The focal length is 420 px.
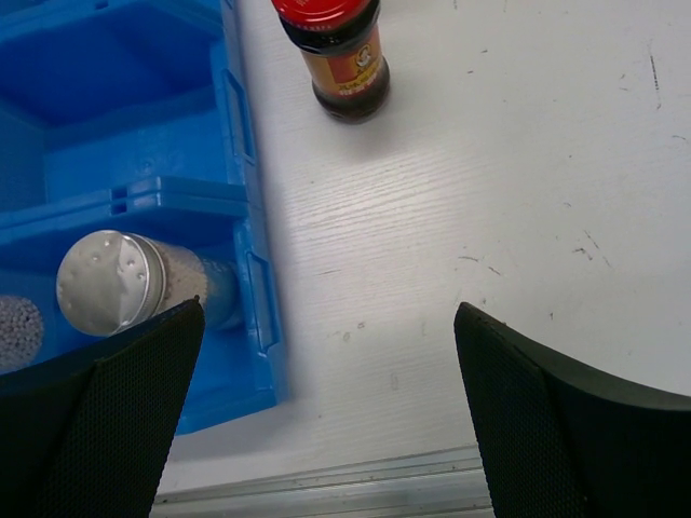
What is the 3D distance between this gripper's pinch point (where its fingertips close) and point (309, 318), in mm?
211

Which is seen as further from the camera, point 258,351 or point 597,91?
point 597,91

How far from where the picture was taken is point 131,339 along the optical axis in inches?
4.21

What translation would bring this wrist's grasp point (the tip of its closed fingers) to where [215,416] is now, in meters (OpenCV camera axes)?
(-0.076, 0.078, 0.116)

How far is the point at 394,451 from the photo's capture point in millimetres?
332

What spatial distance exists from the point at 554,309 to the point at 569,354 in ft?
0.117

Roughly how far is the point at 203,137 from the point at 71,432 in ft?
1.172

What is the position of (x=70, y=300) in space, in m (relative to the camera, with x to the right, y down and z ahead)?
(-0.147, 0.019, 0.224)

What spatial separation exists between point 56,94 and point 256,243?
0.786 feet

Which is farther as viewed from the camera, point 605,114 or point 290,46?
point 290,46

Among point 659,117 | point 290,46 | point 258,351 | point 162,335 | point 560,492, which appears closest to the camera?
point 560,492

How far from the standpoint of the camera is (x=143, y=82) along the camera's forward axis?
14.84 inches

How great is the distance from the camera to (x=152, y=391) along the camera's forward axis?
11.2 cm

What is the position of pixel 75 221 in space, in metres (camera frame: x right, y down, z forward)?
(-0.179, -0.029, 0.277)

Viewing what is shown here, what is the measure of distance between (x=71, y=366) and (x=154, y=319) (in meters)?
0.037

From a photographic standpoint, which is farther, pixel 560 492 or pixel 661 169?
pixel 661 169

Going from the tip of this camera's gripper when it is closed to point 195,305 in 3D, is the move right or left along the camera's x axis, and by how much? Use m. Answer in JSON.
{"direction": "left", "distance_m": 0.046}

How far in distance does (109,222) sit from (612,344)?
0.370 metres

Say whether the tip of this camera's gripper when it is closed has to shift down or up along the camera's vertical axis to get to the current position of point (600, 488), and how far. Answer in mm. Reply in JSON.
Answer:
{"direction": "down", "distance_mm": 19}

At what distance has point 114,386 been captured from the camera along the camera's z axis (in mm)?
94

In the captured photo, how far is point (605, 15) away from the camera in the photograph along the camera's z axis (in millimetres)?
347

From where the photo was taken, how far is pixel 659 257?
0.317 meters

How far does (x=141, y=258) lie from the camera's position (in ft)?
0.719

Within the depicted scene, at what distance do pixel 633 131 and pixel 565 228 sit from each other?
9.5 centimetres

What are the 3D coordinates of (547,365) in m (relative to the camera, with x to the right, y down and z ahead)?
(0.044, 0.022, 0.091)

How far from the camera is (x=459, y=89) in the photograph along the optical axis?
360 mm

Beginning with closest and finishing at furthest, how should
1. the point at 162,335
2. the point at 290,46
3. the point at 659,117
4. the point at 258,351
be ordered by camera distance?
the point at 162,335
the point at 258,351
the point at 659,117
the point at 290,46
